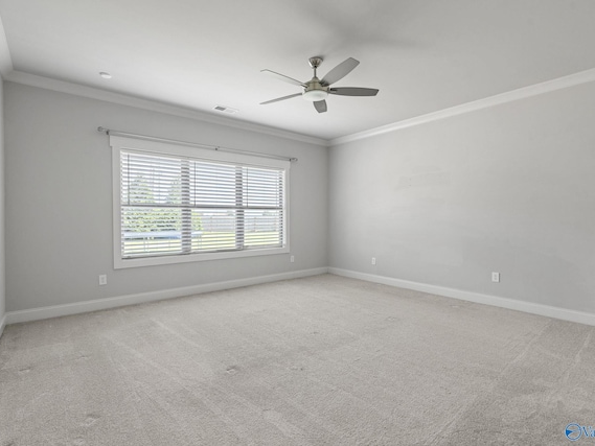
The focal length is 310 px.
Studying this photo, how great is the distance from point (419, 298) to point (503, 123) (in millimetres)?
2480

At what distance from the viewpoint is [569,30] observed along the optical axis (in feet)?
8.28

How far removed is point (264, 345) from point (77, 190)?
111 inches

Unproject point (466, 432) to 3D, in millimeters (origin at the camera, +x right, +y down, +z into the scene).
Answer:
(888, 1102, 1661)

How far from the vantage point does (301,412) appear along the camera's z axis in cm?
184

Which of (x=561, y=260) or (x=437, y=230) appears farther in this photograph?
(x=437, y=230)

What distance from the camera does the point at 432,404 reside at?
6.27ft

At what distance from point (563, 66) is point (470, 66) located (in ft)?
3.06

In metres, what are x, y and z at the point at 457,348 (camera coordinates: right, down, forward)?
(1.39, 1.09, 2.74)

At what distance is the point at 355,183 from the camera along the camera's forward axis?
581cm

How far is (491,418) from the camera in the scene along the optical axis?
1785 mm

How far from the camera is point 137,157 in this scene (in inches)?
161

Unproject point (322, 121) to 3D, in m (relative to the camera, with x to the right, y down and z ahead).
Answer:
(0.40, -1.60, 4.98)

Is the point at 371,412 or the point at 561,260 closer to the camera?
the point at 371,412

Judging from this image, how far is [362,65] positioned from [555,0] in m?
1.46

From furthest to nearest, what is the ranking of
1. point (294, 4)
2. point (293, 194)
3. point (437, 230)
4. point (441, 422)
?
1. point (293, 194)
2. point (437, 230)
3. point (294, 4)
4. point (441, 422)

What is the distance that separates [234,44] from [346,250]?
13.6 ft

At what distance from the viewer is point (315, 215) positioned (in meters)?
6.15

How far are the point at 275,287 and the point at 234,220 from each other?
126cm

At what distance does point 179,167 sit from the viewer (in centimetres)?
445

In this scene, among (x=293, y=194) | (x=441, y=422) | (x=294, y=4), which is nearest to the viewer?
(x=441, y=422)

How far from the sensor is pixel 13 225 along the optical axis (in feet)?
10.7
